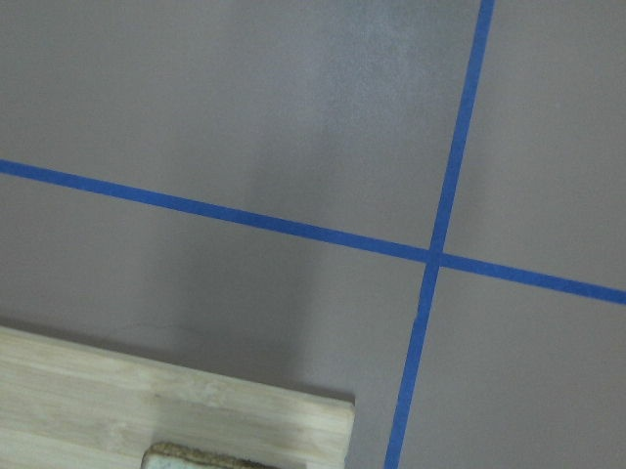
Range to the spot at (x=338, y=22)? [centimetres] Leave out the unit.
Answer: 34.9
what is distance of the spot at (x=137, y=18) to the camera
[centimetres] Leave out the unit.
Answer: 35.4
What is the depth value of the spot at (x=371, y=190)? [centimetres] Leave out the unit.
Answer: 34.1
